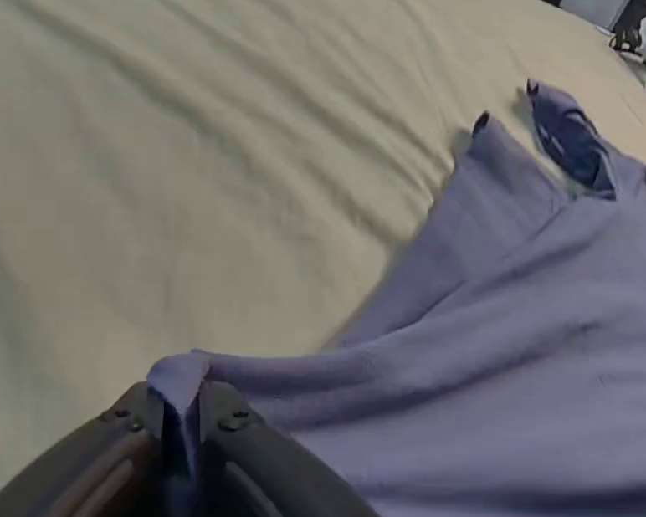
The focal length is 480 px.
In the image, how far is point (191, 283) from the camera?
0.224 meters

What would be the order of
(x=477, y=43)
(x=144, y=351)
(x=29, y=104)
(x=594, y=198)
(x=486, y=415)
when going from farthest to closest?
(x=477, y=43)
(x=594, y=198)
(x=29, y=104)
(x=486, y=415)
(x=144, y=351)

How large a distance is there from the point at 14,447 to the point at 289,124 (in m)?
0.260

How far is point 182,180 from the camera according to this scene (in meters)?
0.257

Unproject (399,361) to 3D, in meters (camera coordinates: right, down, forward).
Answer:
(0.035, 0.046, 0.213)

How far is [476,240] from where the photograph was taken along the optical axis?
30.9 centimetres

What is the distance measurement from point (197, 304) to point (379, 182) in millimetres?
157

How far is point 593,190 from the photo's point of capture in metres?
0.416

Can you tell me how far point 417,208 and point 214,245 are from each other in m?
0.144

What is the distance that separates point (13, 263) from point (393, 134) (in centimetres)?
28.1

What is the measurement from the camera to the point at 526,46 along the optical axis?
2.128 feet

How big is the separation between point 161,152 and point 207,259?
0.258ft

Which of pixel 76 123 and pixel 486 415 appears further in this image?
pixel 76 123

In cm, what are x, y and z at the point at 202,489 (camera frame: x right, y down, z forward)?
(-2.2, 4.8, 8.9)

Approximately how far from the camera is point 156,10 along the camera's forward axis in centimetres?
35.8

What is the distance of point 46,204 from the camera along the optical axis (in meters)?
0.214

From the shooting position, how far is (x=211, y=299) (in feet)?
0.731

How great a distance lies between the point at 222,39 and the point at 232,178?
0.164m

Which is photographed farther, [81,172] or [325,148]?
[325,148]

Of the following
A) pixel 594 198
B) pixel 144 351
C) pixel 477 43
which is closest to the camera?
pixel 144 351

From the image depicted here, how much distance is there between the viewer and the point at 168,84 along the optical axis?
0.991 ft

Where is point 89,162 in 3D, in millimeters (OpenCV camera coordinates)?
(-130, -53, 239)

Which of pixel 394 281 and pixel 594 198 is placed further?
pixel 594 198
